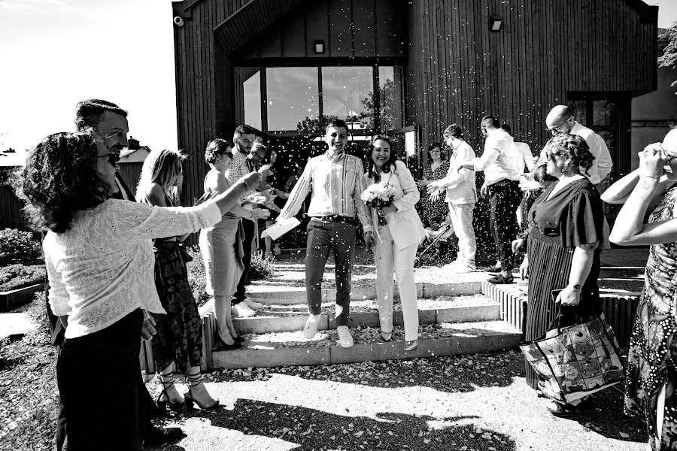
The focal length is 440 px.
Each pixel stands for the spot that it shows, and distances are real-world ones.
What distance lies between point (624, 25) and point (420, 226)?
29.8 ft

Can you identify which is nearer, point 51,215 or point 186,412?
point 51,215

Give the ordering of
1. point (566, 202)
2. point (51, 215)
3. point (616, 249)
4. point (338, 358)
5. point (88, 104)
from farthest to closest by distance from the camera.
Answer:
point (616, 249) > point (338, 358) > point (566, 202) > point (88, 104) > point (51, 215)

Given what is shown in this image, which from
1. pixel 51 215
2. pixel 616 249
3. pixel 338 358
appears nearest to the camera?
pixel 51 215

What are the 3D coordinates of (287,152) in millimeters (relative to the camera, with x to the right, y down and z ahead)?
(-1161, -1678, 10031)

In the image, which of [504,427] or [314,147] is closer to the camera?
[504,427]

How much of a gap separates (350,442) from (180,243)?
205cm

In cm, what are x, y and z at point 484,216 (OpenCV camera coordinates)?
(294, -19, 884)

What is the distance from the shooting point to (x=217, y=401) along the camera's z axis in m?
3.65

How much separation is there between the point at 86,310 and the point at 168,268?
4.80 feet

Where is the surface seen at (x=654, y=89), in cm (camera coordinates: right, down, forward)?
(734, -316, 1020)

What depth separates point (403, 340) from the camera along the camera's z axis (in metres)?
4.71

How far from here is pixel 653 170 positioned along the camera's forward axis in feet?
7.57

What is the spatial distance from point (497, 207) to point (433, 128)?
3914mm

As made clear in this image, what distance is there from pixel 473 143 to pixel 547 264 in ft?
21.1

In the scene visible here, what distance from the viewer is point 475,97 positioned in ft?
31.2

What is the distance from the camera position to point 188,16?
8.59 m

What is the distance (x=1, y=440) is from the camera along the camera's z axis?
10.4 feet

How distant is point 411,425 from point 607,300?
2881 mm

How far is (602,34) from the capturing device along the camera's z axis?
988 cm

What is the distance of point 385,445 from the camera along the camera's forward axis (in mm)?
3082

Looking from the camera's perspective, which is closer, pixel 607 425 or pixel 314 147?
pixel 607 425

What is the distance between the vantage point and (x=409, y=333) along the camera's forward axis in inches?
176
